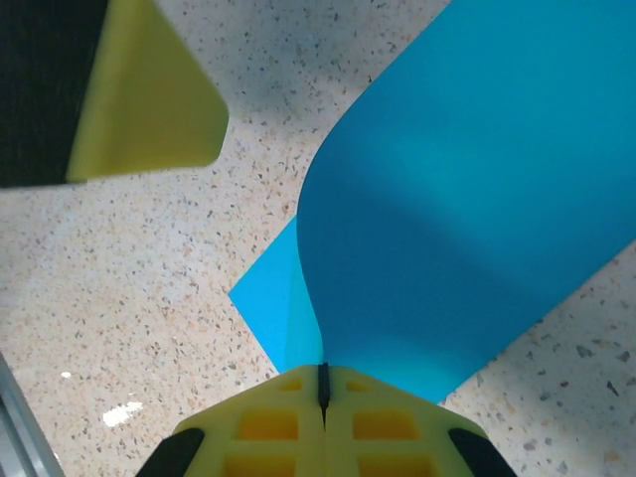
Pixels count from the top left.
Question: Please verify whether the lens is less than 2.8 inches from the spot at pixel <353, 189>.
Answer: Nope.

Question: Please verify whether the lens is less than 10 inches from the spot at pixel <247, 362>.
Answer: Yep.

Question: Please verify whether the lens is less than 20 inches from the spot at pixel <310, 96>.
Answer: Yep.

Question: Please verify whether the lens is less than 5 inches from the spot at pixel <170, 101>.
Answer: Yep.

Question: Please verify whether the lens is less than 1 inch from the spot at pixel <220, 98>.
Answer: Nope.

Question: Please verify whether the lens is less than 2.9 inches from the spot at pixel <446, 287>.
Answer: Nope.

